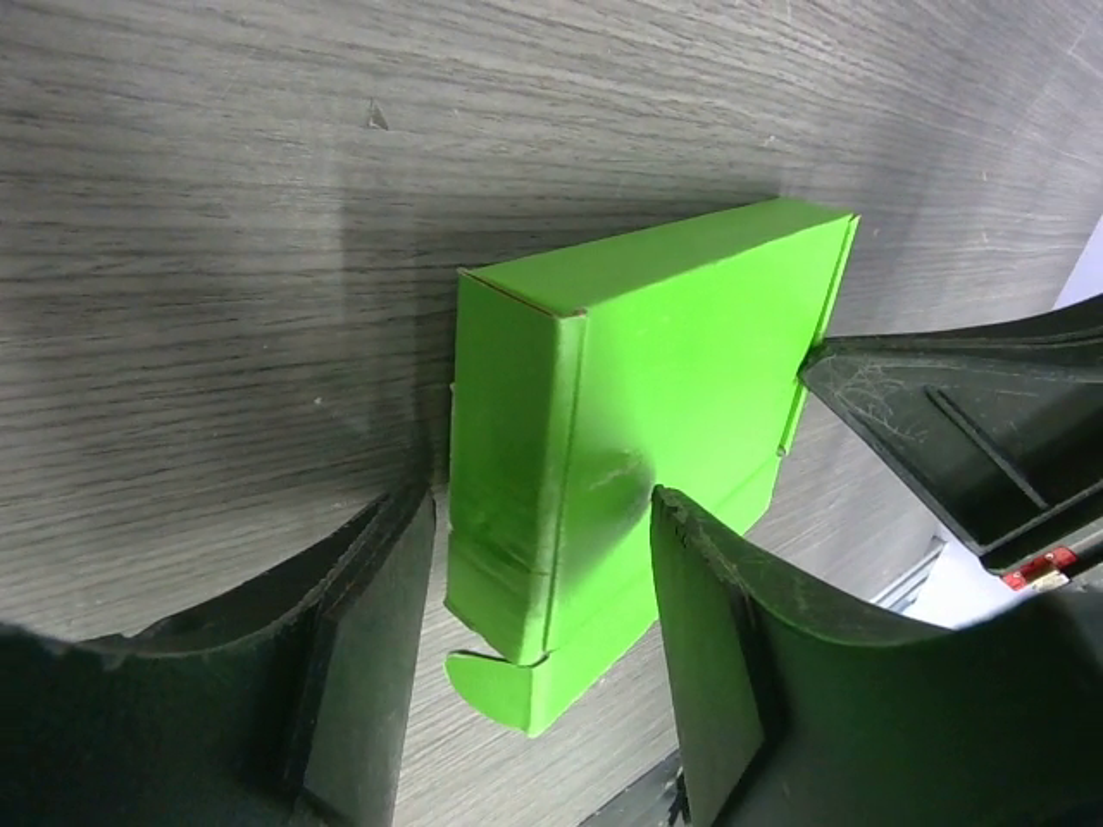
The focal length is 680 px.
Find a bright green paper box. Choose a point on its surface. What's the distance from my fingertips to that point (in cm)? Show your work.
Where the fingertips would meet: pixel (537, 500), depth ≈ 14.9 cm
Bright green paper box: pixel (626, 362), depth ≈ 12.7 cm
Forward = object depth - fingertip depth = 12.7 - 14.9 = -2.2 cm
Right of the fingertips ≈ 1.7 cm
Down from the fingertips ≈ -2.8 cm
Distance = sqrt(forward^2 + right^2 + down^2) = sqrt((-2.2)^2 + 1.7^2 + (-2.8)^2) = 3.9 cm
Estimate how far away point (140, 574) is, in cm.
11.9
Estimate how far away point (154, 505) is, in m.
0.116
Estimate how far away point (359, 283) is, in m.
0.123
